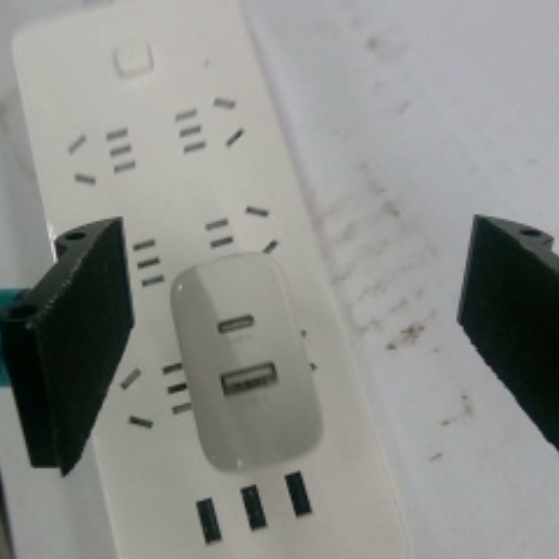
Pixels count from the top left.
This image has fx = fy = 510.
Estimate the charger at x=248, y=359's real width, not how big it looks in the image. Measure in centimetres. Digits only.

3.7

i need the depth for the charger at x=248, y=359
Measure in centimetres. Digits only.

15.8

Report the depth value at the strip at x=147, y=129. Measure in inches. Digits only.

7.0

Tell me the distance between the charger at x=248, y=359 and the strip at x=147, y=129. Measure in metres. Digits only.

0.088

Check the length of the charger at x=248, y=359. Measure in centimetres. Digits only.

6.6

